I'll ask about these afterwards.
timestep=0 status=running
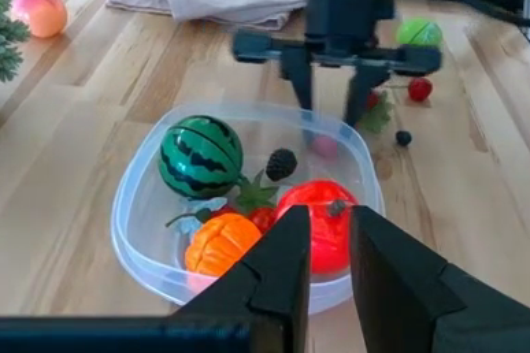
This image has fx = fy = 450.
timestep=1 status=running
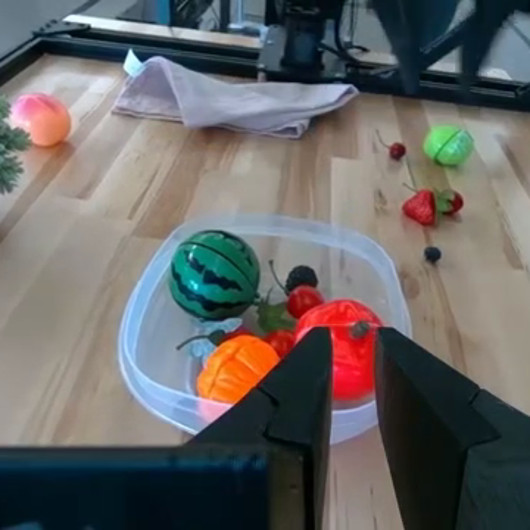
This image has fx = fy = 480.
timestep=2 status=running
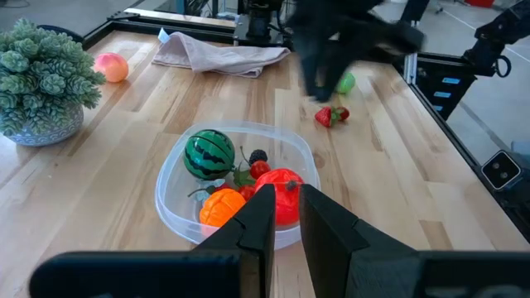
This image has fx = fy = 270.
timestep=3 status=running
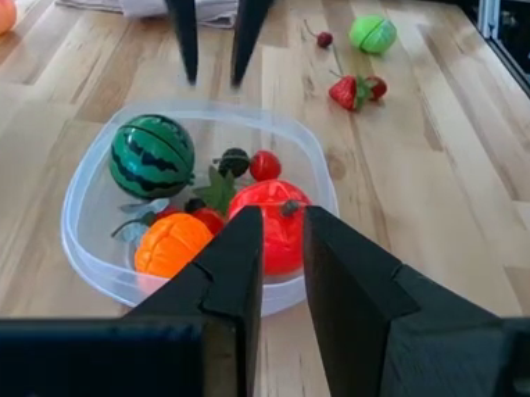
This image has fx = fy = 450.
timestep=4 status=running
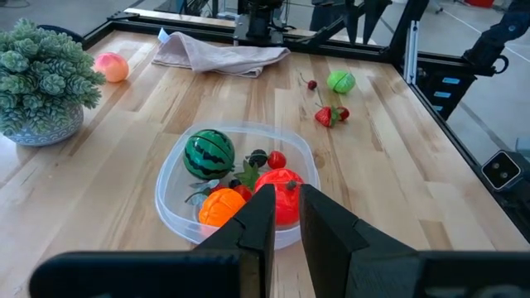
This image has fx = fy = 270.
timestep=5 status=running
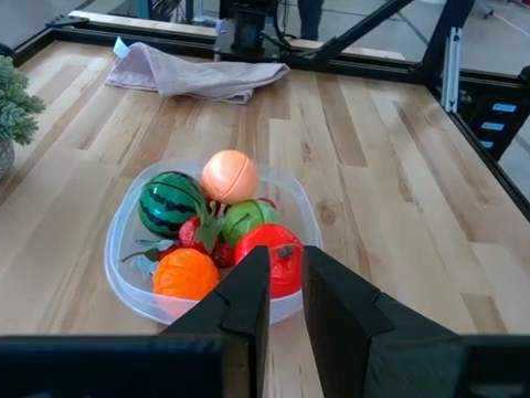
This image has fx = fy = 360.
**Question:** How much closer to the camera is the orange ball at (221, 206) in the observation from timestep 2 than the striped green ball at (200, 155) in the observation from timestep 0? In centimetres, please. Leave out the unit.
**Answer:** 4.5

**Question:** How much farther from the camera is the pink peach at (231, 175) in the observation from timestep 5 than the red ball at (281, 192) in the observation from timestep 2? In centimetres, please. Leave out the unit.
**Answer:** 4.2

